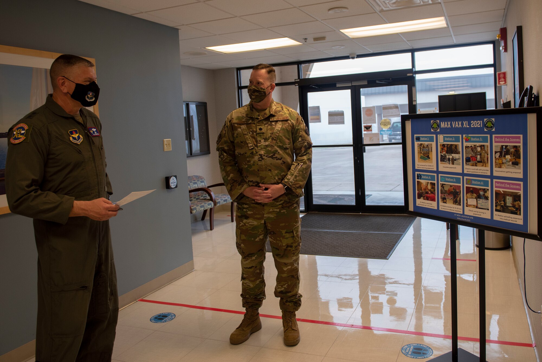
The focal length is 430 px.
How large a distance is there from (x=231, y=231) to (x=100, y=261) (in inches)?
171

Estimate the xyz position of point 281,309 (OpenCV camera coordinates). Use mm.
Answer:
(76, 889, 2984)

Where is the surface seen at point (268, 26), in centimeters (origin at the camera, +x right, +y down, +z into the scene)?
(-3, -171, 474)

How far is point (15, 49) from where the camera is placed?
2.83m

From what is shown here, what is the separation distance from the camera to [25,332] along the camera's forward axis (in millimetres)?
2938

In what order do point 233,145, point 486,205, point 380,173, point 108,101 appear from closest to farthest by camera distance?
point 486,205, point 233,145, point 108,101, point 380,173

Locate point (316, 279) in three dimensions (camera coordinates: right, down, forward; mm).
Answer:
(441, 957, 4184)

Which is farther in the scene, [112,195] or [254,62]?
[254,62]

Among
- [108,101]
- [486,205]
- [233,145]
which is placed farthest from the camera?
[108,101]

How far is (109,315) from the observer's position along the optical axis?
228cm

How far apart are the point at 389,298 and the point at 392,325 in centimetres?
52

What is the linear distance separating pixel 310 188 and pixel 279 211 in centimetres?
488

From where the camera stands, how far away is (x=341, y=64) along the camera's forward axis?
7.25 m

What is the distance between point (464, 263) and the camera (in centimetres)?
440

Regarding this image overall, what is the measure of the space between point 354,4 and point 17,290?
3682mm

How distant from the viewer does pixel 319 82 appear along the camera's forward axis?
7.11 m

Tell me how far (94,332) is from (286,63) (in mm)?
6072

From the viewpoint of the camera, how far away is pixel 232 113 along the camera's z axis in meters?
2.92

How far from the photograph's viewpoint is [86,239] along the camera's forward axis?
81.7 inches

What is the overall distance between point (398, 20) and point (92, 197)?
13.3 ft

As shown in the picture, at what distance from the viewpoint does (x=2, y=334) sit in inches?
110

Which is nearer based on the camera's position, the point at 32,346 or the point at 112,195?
the point at 32,346
